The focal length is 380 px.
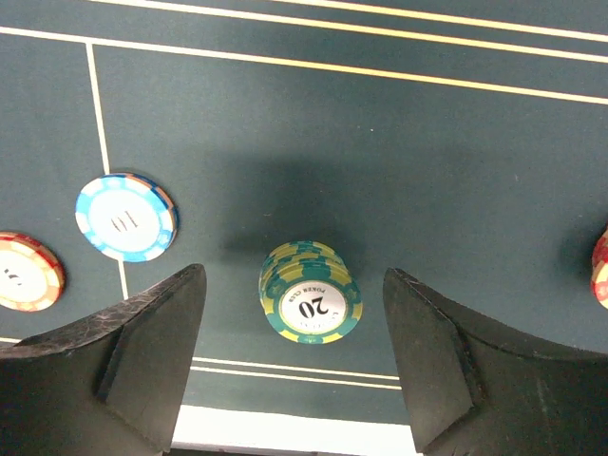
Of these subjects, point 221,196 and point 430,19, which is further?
point 221,196

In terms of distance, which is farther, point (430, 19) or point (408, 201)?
point (408, 201)

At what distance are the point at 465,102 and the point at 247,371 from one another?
0.550ft

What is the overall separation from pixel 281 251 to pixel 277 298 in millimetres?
22

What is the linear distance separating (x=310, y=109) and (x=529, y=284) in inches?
5.04

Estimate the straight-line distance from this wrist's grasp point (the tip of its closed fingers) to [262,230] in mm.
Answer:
25

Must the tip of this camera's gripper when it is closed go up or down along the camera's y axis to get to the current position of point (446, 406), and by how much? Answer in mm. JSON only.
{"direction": "down", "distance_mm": 23}

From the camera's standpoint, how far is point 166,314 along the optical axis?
4.17 inches

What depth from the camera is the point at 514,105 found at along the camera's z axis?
0.441 ft

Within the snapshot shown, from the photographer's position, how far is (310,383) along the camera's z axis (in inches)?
8.14

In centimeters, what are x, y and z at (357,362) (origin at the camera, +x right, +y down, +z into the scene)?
(3.0, 7.2, 19.8)

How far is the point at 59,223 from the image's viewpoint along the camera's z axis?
0.533 feet

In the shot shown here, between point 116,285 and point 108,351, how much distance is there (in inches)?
4.54

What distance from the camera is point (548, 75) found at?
0.424 ft

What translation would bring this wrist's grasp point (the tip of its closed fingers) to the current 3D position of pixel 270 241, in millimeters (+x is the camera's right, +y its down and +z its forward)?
(-11, -12, 15)

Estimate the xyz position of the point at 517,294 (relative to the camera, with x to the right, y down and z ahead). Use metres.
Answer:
(0.101, 0.032, 0.174)

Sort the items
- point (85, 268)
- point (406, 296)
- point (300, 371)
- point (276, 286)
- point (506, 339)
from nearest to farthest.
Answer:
point (506, 339), point (406, 296), point (276, 286), point (85, 268), point (300, 371)

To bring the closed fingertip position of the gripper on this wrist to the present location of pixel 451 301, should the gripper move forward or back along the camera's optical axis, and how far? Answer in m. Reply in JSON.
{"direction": "back", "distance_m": 0.044}

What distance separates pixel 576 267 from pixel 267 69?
0.158 meters

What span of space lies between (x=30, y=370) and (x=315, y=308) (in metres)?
0.106

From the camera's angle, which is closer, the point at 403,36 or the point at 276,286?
the point at 403,36

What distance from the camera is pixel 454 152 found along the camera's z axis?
0.470ft

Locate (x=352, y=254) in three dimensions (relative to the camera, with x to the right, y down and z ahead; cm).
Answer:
(2.3, 1.2, 16.6)

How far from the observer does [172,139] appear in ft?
0.471

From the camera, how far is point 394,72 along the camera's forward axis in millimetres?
130

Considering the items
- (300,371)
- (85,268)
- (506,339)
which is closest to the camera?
(506,339)

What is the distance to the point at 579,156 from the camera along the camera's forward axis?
14.2 cm
